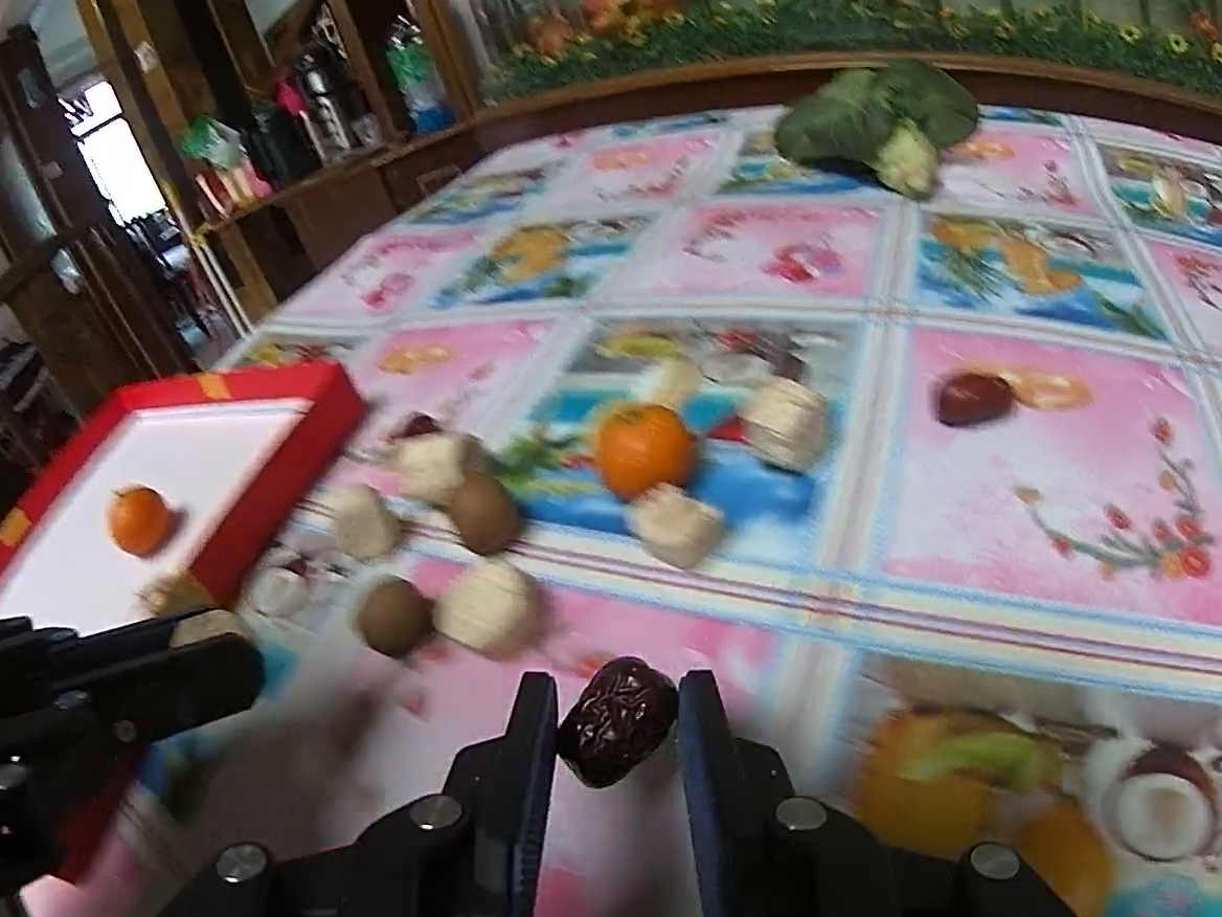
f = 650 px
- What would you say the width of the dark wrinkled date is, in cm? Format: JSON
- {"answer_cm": 1.8}
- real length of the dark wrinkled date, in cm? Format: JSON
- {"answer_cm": 2.6}
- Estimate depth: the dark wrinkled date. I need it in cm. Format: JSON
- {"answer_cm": 11.6}
